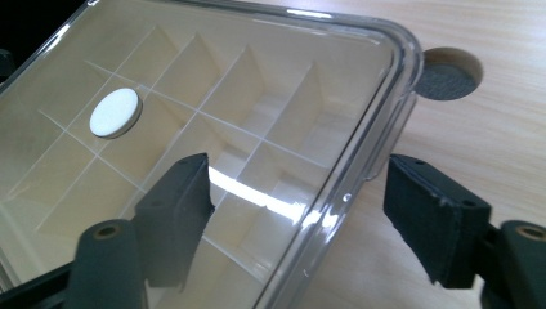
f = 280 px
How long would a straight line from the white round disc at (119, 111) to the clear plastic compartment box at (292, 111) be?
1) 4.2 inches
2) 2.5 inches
1
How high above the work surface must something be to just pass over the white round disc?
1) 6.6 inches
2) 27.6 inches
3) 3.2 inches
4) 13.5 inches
3
